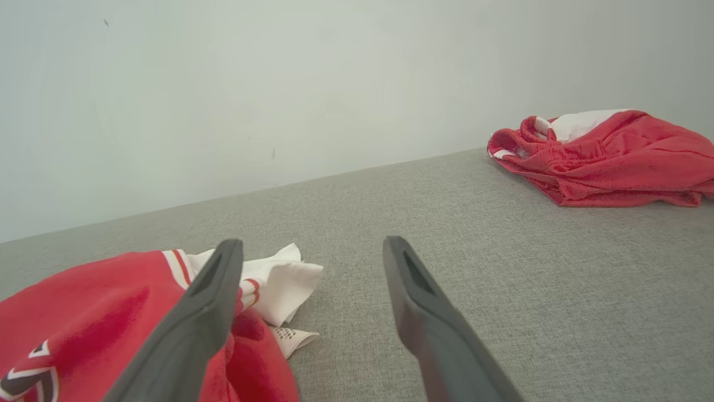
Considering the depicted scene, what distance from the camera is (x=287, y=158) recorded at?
0.608 meters

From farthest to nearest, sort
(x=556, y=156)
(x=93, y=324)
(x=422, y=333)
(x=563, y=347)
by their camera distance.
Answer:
1. (x=556, y=156)
2. (x=563, y=347)
3. (x=93, y=324)
4. (x=422, y=333)

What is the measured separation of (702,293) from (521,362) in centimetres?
11.8

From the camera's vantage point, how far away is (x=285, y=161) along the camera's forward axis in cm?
61.0

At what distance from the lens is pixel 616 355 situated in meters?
0.176

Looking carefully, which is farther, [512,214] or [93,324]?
[512,214]

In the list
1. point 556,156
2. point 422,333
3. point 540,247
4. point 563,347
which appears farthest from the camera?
point 556,156

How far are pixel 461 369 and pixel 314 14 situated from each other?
55.9 cm

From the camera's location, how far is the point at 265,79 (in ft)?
1.834

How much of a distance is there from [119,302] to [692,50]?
80.2cm

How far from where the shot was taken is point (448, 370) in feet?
0.217

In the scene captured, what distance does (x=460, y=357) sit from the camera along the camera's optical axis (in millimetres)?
68

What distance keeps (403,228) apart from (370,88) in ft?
1.116

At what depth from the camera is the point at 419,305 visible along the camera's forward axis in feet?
0.269

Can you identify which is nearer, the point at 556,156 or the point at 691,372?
the point at 691,372

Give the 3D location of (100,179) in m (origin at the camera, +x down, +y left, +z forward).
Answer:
(-0.042, 0.466, 0.601)

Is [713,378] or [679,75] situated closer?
[713,378]

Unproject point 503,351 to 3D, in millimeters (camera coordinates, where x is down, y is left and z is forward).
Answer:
(80, -78, 185)

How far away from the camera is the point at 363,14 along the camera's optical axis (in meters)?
0.535

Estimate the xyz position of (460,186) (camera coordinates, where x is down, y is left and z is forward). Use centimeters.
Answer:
(-1.3, -9.9, 35.2)

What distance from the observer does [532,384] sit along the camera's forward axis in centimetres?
16.8

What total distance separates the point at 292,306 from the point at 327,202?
0.177 metres
